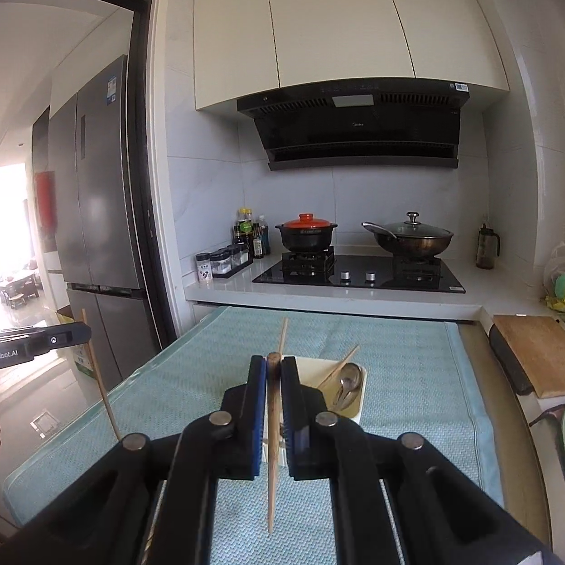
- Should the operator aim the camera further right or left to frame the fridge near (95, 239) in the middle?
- Left
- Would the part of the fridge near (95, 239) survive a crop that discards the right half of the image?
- Yes
